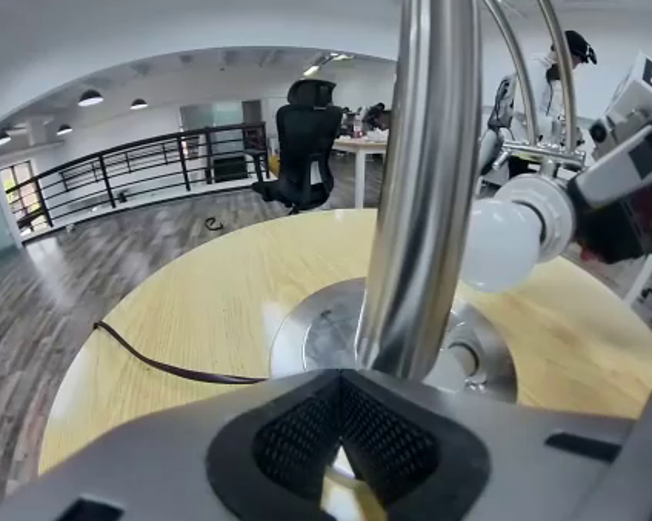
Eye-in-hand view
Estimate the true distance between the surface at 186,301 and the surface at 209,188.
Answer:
151.1 inches.
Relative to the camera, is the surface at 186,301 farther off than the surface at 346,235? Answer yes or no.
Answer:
No.
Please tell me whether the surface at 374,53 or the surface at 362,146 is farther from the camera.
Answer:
The surface at 374,53.
